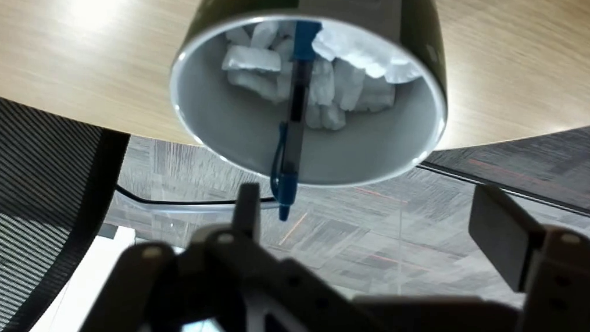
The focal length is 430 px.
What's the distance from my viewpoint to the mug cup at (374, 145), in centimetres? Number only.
23.2
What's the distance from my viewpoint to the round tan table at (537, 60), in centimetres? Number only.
25.4
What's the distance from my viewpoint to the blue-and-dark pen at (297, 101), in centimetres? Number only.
21.7
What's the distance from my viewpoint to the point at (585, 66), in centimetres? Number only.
25.2
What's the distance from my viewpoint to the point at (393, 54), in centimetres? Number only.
14.8
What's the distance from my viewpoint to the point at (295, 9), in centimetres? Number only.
13.9
